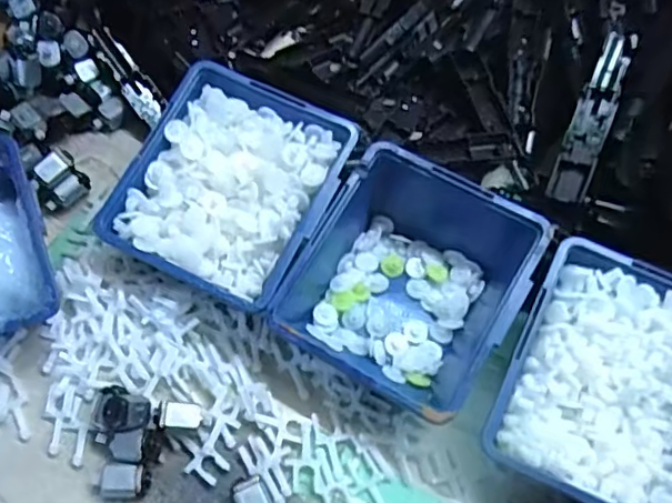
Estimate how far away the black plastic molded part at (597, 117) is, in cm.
41.8
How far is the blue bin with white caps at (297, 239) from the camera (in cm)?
40.8
